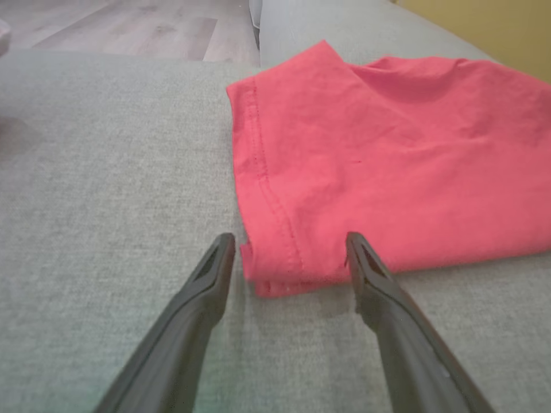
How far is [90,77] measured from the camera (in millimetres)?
220

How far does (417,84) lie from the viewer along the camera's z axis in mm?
222

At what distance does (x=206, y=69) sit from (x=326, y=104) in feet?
0.475

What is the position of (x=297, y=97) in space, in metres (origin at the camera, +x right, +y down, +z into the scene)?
(0.013, -0.065, 0.169)

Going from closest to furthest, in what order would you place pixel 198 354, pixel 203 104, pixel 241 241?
pixel 198 354, pixel 241 241, pixel 203 104

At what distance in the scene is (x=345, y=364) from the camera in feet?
0.295

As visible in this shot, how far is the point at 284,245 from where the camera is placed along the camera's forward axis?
103 millimetres

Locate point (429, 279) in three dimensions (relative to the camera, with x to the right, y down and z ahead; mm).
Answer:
(67, 31, 116)

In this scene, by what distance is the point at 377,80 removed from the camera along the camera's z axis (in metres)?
0.226

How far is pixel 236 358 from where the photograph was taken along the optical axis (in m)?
0.088

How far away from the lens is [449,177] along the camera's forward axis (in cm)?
16.1

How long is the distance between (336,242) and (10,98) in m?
0.226

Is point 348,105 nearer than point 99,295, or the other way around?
point 99,295

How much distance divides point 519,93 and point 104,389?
30.4cm

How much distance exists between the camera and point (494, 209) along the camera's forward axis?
13.8 cm

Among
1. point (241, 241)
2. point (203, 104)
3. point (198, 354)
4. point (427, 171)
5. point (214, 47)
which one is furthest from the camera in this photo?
point (214, 47)

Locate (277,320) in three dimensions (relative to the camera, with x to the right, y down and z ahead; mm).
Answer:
(1, 41, 98)

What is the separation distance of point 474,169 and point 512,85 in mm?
100

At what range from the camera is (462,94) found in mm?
221

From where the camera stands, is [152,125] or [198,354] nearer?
[198,354]

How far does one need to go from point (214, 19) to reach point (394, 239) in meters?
2.274

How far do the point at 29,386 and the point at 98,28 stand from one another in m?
1.940

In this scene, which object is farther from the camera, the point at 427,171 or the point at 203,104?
the point at 203,104
